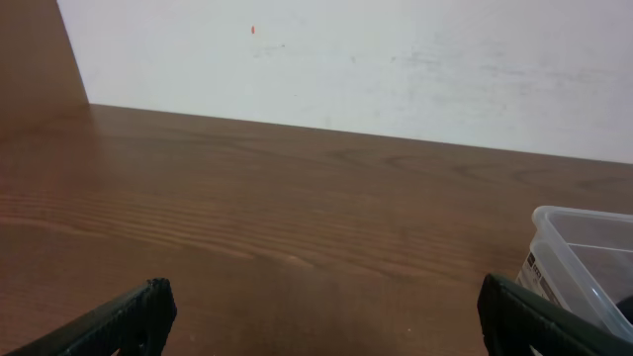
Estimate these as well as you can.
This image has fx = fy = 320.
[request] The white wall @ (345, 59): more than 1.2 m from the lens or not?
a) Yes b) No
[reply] b) No
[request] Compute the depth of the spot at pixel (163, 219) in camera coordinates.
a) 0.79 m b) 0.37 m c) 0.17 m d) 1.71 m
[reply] b) 0.37 m
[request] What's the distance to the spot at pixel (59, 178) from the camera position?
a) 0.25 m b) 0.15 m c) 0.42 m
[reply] c) 0.42 m
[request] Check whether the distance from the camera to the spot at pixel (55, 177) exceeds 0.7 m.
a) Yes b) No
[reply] b) No
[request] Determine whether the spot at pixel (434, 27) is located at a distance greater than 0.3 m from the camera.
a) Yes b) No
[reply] a) Yes
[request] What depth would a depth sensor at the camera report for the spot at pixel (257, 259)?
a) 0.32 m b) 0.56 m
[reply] a) 0.32 m
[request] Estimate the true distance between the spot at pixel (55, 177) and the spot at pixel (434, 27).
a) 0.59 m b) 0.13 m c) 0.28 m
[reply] a) 0.59 m
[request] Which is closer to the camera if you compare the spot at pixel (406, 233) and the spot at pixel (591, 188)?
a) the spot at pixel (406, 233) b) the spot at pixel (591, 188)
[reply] a) the spot at pixel (406, 233)
